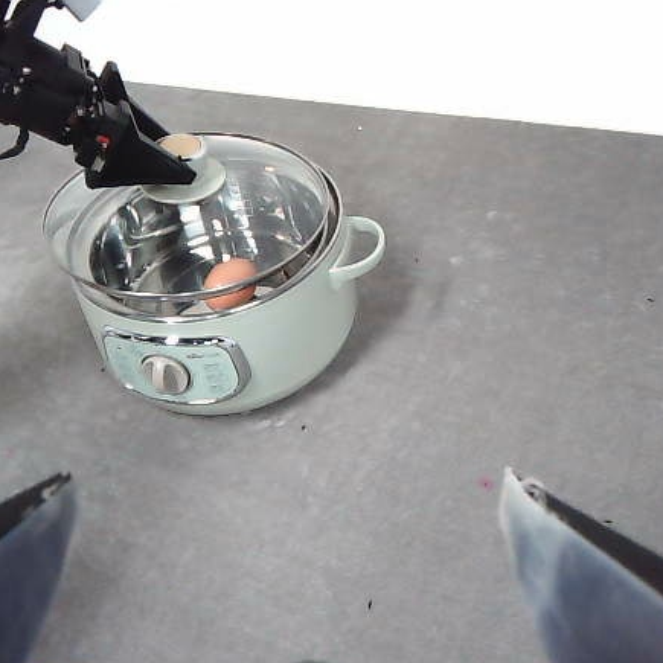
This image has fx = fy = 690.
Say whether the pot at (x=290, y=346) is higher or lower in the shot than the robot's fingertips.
higher
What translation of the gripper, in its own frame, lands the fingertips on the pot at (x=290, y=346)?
left 0.8cm, then down 11.5cm, then forward 39.4cm
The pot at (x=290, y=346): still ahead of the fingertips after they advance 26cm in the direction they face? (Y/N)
Y
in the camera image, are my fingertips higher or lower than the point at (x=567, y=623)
higher
